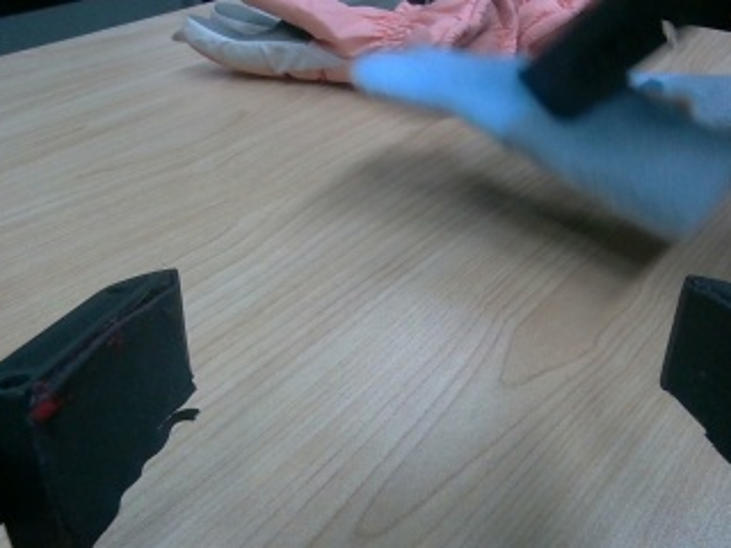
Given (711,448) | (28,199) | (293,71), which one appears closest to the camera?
(711,448)

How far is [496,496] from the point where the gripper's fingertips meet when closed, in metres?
0.052

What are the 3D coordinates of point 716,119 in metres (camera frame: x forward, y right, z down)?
(0.234, 0.170, -0.075)

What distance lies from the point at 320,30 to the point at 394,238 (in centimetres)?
15.7

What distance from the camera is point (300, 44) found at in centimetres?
30.0

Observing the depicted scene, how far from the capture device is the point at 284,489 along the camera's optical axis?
12.4cm

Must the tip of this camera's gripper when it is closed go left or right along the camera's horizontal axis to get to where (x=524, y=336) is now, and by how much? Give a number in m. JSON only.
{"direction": "right", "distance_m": 0.037}

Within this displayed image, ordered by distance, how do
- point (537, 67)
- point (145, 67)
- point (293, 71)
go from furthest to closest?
point (145, 67) > point (293, 71) > point (537, 67)

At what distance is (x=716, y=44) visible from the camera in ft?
1.103

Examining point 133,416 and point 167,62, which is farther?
point 167,62

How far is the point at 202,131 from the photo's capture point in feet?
0.918

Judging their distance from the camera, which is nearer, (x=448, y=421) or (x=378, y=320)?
(x=448, y=421)

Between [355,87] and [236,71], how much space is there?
0.312 feet

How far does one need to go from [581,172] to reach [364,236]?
0.084m

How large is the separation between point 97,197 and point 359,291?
0.143 meters

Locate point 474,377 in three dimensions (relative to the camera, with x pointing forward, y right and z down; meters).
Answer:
(0.146, 0.032, 0.031)

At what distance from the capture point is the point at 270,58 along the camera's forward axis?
0.313 m

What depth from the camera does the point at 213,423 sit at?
0.140 meters

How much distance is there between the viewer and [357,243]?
197 millimetres

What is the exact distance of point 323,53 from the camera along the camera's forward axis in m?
0.294

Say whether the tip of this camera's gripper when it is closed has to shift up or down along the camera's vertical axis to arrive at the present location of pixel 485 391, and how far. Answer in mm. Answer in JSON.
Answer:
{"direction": "down", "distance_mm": 28}

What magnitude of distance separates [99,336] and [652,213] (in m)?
0.156

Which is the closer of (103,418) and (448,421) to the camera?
(103,418)

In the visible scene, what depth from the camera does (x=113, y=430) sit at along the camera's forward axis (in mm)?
71

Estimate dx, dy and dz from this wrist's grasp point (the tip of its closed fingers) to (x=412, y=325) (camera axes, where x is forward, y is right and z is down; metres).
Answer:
(0.051, 0.002, 0.010)

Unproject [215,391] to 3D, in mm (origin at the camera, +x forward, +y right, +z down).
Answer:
(148, -44, 35)

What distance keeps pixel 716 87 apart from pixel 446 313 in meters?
0.209
